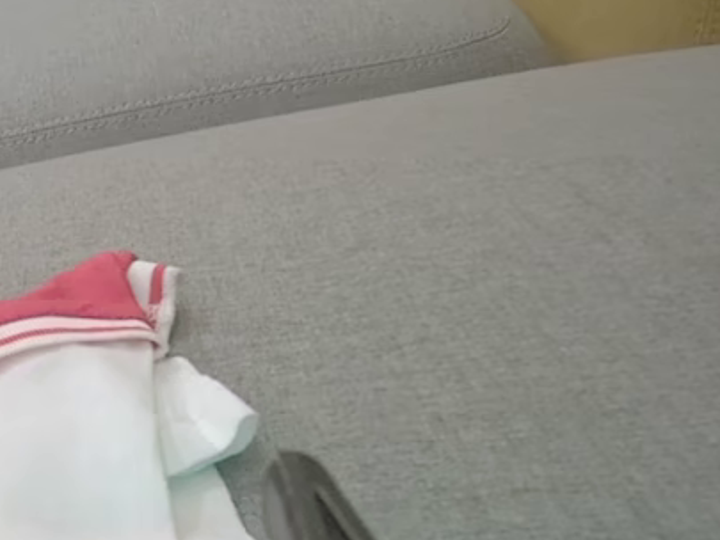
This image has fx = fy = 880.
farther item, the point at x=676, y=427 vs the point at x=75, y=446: the point at x=676, y=427
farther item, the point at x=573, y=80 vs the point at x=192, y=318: the point at x=573, y=80
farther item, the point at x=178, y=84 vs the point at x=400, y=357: the point at x=178, y=84
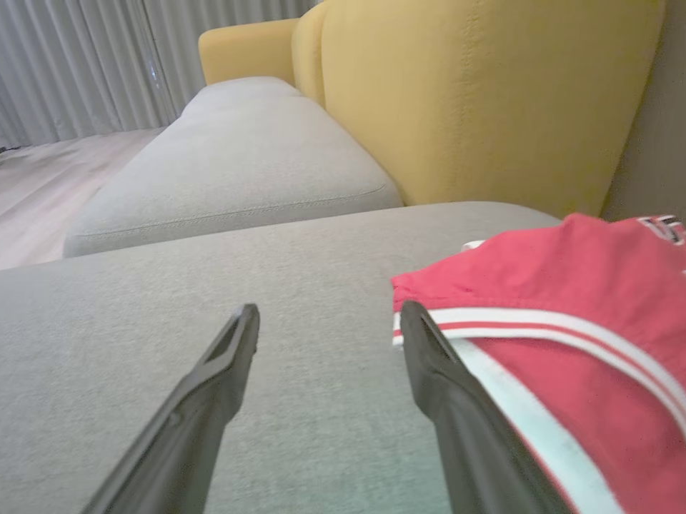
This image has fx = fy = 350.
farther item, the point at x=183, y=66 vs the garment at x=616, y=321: the point at x=183, y=66
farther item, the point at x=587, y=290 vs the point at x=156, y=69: the point at x=156, y=69
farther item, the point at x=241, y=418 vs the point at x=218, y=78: the point at x=218, y=78
